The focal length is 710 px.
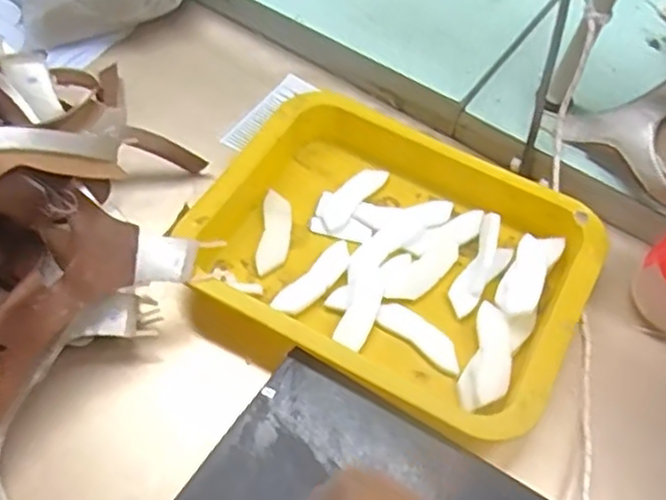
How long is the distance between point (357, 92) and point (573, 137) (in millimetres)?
181

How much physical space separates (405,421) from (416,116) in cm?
27.2

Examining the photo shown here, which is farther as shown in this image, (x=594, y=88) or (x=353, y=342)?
(x=594, y=88)

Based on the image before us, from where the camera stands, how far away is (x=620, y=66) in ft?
1.96

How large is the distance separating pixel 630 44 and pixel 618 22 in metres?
0.03

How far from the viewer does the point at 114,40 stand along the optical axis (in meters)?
0.61

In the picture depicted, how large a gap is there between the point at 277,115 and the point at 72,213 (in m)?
0.18

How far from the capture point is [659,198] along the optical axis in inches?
19.93

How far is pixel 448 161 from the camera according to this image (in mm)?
539

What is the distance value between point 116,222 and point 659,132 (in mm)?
381

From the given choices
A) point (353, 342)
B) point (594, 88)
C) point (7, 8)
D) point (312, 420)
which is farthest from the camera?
point (7, 8)

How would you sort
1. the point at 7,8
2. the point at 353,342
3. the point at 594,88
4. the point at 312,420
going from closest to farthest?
the point at 312,420, the point at 353,342, the point at 594,88, the point at 7,8

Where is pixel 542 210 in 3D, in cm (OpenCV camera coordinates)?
(15.2, -2.9, 51.2)

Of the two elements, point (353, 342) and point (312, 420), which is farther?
point (353, 342)

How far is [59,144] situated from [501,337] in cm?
30.5

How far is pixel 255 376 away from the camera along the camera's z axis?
1.498 feet

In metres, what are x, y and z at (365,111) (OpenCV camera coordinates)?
(0.025, -0.106, 0.543)

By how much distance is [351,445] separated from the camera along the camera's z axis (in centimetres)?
41.2

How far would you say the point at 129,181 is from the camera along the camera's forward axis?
53.1 cm

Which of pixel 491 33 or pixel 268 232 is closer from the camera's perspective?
pixel 268 232

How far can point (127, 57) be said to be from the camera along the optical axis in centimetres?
59.7

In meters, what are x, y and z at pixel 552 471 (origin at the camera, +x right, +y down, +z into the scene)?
(0.134, 0.134, 0.431)

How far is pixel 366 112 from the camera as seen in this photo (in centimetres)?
54.4
